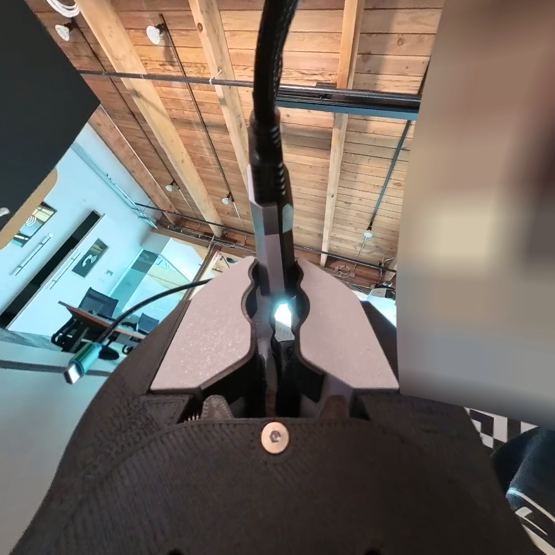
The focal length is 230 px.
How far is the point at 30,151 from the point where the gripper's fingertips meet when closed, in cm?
58.6

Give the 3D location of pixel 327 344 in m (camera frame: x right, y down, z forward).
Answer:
(0.016, 0.021, 0.075)

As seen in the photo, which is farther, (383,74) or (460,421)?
(383,74)

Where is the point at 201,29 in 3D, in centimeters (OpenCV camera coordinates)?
(-64.9, -211.0, 197.7)

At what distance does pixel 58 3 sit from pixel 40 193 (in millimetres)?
3161

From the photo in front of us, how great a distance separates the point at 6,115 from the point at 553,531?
0.808 metres

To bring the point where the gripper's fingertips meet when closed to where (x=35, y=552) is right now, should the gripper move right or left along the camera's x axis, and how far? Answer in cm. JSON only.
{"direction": "left", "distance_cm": 4.0}

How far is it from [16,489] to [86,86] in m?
0.740

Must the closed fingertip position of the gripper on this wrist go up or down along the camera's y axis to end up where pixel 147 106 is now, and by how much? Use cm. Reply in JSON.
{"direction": "up", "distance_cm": 214.3}

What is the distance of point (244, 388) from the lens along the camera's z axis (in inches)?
2.86

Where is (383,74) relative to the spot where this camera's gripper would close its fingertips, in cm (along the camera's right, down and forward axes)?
(90.9, -173.8, 185.8)

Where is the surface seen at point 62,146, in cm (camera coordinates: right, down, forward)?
(-44.7, -27.1, 48.4)

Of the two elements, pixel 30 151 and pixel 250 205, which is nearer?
pixel 250 205

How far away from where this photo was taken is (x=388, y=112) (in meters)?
1.848

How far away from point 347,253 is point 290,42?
3.190m

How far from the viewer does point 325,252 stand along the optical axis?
4102 mm

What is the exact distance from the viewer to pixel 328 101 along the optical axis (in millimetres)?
1957

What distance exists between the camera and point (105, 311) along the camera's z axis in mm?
2871

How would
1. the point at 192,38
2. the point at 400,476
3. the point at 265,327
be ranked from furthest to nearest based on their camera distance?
the point at 192,38, the point at 265,327, the point at 400,476

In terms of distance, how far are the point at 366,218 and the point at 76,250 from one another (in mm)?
5029

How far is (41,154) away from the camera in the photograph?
1.474 ft

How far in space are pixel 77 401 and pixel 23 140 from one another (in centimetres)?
47.5

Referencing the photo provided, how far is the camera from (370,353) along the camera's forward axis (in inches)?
2.84

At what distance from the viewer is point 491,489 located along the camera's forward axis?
4.5 cm

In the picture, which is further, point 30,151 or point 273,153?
point 30,151

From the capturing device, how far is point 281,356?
0.143 m

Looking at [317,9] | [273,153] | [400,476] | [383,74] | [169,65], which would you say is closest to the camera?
[400,476]
